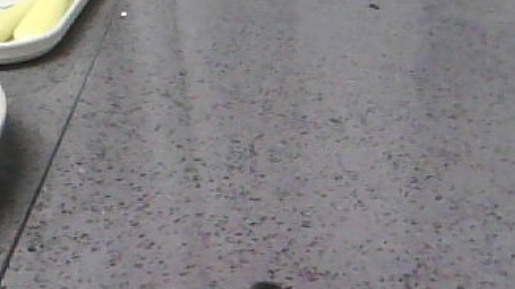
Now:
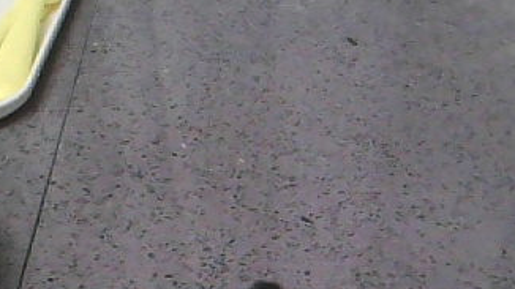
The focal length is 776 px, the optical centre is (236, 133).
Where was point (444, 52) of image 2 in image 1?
[467, 11]
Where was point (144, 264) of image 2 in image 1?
[172, 150]
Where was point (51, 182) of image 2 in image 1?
[80, 99]
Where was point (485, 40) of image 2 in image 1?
[507, 3]
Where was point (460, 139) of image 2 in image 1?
[488, 65]
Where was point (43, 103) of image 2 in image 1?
[73, 49]
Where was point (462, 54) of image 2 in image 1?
[484, 12]
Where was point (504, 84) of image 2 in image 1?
out of view
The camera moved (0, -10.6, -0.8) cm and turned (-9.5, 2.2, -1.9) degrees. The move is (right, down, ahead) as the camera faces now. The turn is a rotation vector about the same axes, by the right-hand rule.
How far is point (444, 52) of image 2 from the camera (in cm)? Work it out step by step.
In image 1: (467, 11)
Lens distortion: small
With the camera's turn undone = (467, 11) rotated by (9.5, -2.2, 1.9) degrees = (450, -116)
Disparity in y = -116 − 52 = -168 px
Pixels from centre = -116 − 133 = -249 px
Depth = (focal length × move down − pixels from centre × move ahead) ÷ disparity = (776 × (-10.6) − (-249) × (-0.8)) ÷ (-168) = (-8225.6 − 199.2) ÷ (-168) = -8424.8 ÷ (-168) = 50.1 cm
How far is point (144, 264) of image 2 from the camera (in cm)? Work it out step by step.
In image 1: (172, 150)
Lens distortion: small
With the camera's turn undone = (172, 150) rotated by (9.5, -2.2, 1.9) degrees = (143, 18)
Disparity in y = 18 − 264 = -246 px
Pixels from centre = 18 − 133 = -115 px
Depth = (focal length × move down − pixels from centre × move ahead) ÷ disparity = (776 × (-10.6) − (-115) × (-0.8)) ÷ (-246) = (-8225.6 − 92) ÷ (-246) = -8317.6 ÷ (-246) = 33.8 cm
